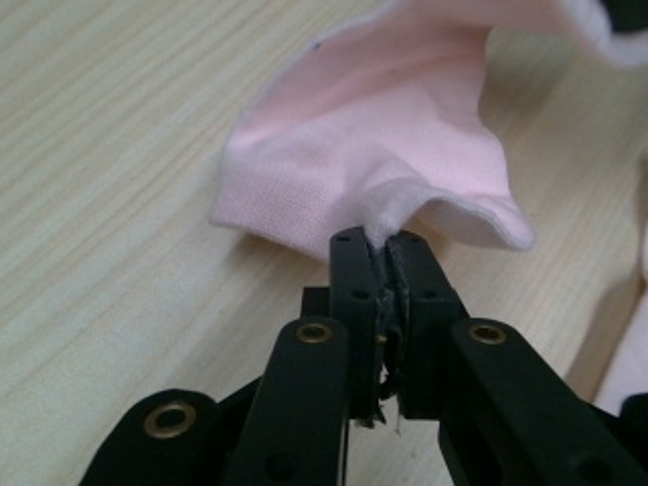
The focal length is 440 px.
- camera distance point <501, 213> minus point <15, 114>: -0.052 meters
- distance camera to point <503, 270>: 0.148 meters
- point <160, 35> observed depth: 0.176 meters
